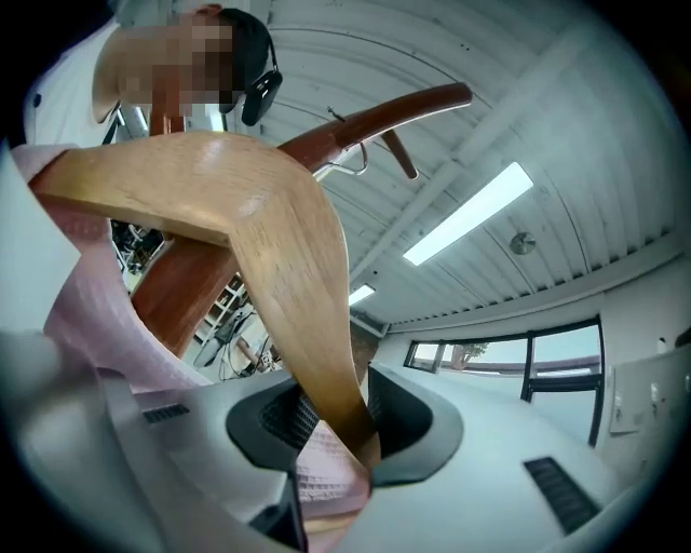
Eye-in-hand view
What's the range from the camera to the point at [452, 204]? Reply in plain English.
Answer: The camera is separated from the point at [452, 204] by 1201mm.
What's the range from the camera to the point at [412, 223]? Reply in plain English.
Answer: The camera is separated from the point at [412, 223] by 1585mm.
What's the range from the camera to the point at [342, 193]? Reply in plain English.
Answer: The camera is separated from the point at [342, 193] by 1722mm.
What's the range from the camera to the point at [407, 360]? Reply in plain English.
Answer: The camera is separated from the point at [407, 360] by 3307mm.
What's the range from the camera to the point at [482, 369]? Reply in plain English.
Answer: The camera is separated from the point at [482, 369] by 1833mm.
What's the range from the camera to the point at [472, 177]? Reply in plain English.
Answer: The camera is separated from the point at [472, 177] by 927mm.
